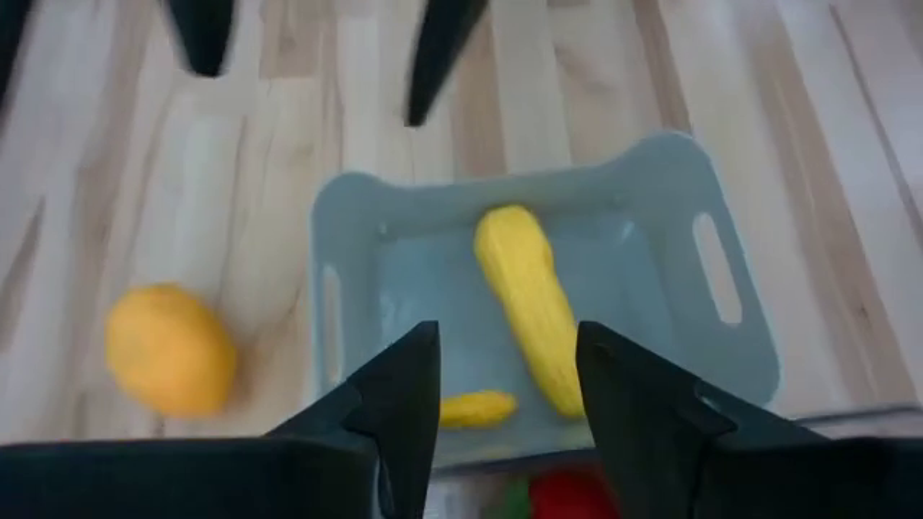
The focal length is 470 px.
Looking down the gripper's axis, the fingertips are behind the pale blue bin at (656, 189) by 6.6 inches.
Taken left-right from the claw, the pale blue bin at (656, 189) is located 3.9 inches right.
In the wrist camera image, the vertical offset of the pale blue bin at (656, 189) from the gripper's pointing line is 0.2 inches up.
